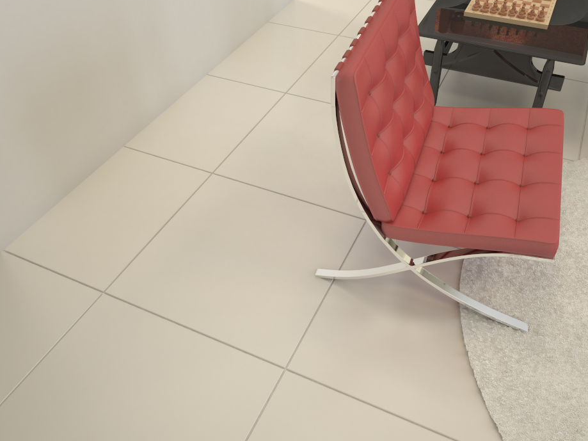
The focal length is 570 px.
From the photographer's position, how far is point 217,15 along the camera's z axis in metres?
2.93

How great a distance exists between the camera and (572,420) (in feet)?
5.20

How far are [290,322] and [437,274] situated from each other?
54 cm

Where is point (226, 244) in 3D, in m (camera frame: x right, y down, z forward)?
(-0.25, 0.09, 2.12)

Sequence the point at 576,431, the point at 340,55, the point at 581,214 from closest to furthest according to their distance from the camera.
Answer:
the point at 576,431
the point at 581,214
the point at 340,55

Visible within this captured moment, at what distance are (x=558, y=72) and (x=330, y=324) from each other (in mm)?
2007

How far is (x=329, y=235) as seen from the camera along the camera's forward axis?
2132mm

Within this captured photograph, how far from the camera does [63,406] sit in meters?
1.68

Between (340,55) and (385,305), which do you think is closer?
(385,305)

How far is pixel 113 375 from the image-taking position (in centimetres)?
175

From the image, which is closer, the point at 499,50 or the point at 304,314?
the point at 304,314

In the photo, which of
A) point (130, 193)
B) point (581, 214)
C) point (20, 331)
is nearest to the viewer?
point (20, 331)

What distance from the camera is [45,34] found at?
6.54 ft

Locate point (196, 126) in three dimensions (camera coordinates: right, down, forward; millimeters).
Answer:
(-461, -446, 2668)

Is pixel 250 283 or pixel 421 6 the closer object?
pixel 250 283

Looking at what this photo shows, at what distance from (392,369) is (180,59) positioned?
182 centimetres

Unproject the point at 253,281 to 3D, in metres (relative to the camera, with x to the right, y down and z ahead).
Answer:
(-0.14, 0.21, 1.99)

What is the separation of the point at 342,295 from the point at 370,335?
176 millimetres

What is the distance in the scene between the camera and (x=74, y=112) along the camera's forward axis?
88.1 inches

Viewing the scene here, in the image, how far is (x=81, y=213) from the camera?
2.26 metres

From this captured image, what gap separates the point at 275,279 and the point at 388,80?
0.79 metres

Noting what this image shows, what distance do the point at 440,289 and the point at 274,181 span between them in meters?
0.87

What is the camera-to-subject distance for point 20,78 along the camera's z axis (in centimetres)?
196
